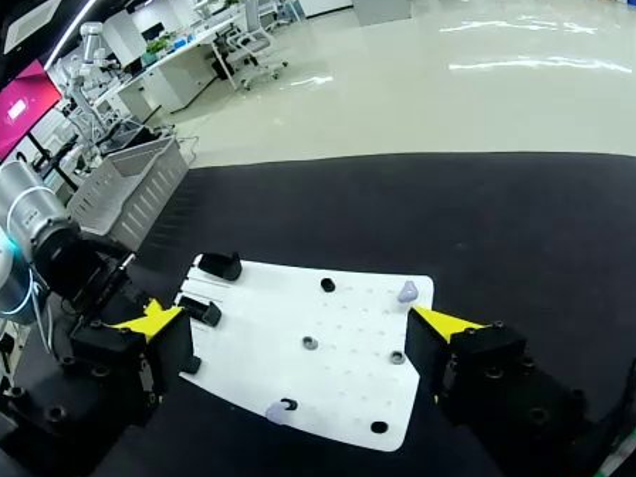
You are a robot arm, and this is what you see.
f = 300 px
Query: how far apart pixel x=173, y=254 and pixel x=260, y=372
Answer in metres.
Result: roughly 0.246 metres
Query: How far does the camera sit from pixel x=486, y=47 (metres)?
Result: roughly 1.902 metres
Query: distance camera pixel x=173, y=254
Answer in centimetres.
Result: roughly 41.8 centimetres
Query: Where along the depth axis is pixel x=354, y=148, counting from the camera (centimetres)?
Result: roughly 168.8 centimetres
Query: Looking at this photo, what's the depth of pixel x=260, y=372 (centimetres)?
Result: roughly 26.3 centimetres
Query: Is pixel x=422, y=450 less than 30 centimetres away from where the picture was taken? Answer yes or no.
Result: yes
